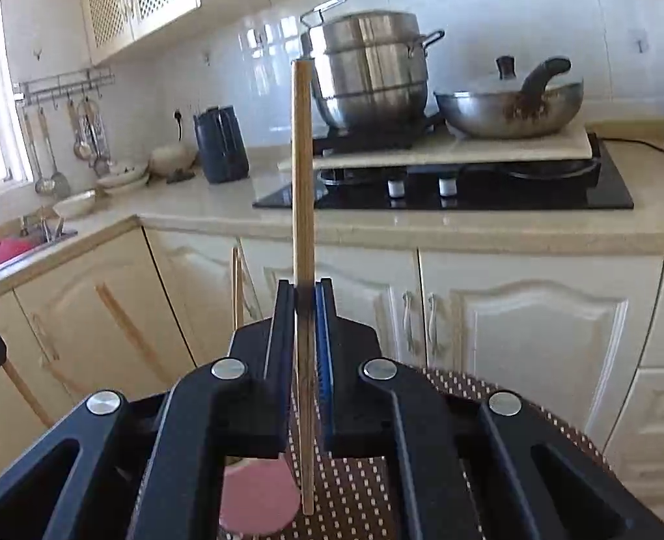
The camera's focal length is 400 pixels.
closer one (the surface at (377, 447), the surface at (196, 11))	the surface at (377, 447)
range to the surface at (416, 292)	692 mm
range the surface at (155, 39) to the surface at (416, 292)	1251 mm
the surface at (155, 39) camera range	1172 mm
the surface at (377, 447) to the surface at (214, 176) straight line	1216 mm
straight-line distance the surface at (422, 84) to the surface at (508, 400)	848 mm
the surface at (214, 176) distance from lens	1186 mm
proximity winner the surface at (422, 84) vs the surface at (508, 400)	the surface at (508, 400)
